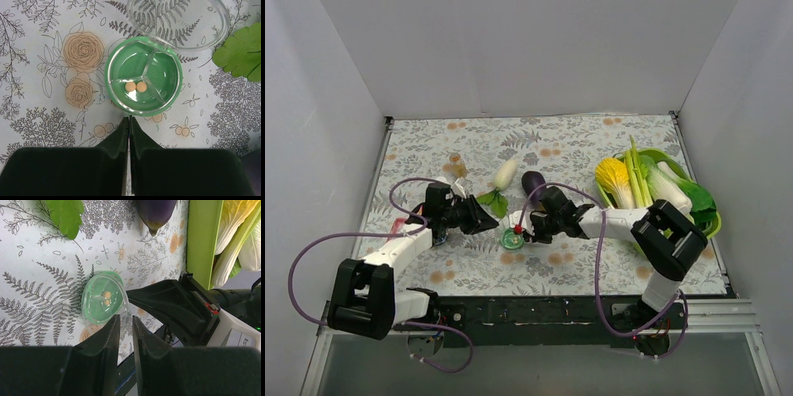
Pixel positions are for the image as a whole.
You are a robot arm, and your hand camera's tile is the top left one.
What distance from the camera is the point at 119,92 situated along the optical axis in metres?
0.148

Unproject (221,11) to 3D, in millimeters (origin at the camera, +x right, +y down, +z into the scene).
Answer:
(101, -98, 176)

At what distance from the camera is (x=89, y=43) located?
157 millimetres

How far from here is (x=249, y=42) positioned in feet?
0.547

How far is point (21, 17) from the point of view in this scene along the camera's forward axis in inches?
5.80

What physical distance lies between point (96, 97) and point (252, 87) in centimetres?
17.6

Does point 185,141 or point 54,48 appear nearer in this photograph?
point 54,48

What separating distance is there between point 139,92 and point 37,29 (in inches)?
4.47

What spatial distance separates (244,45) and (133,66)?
0.399 ft

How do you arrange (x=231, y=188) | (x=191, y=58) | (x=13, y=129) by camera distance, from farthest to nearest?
(x=191, y=58) > (x=13, y=129) > (x=231, y=188)

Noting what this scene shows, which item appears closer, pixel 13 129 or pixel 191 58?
pixel 13 129

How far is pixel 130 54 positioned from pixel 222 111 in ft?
0.393

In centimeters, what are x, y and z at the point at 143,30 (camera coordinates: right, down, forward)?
(1.3, -7.2, 16.4)

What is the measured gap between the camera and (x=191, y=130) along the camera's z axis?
0.174 m

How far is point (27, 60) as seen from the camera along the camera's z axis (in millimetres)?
149

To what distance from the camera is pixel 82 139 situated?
157 mm

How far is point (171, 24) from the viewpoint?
168 millimetres
